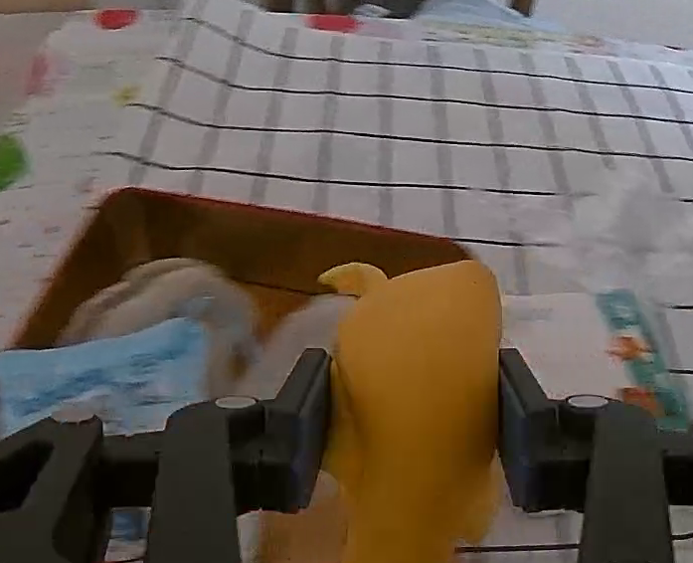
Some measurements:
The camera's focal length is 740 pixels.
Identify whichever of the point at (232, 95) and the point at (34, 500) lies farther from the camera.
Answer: point at (232, 95)
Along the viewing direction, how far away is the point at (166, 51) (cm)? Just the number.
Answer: 50.5
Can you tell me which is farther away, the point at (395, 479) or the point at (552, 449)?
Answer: point at (395, 479)
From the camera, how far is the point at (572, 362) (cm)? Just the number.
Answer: 33.6
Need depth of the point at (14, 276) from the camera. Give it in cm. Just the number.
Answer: 38.7
